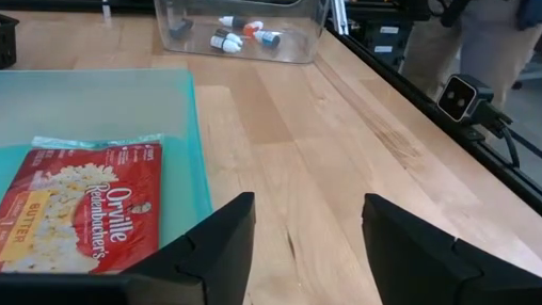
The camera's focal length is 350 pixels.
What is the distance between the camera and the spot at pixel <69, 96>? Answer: 0.298m
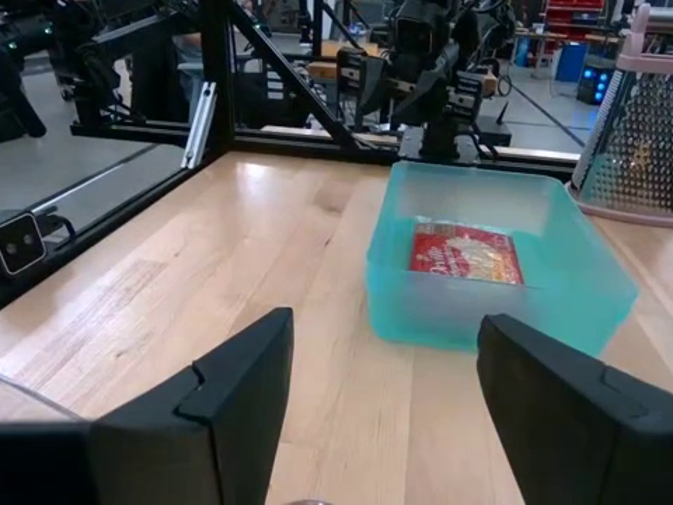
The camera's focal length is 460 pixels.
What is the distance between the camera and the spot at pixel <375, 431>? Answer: 0.271m
